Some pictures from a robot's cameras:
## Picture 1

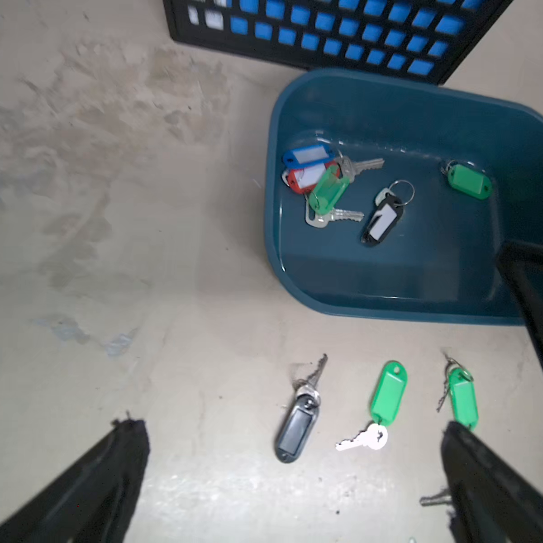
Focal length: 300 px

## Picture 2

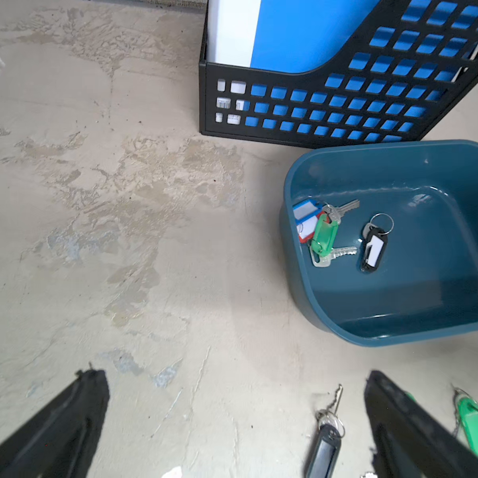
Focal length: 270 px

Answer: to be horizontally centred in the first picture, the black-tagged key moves left.
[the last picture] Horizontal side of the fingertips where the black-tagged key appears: right
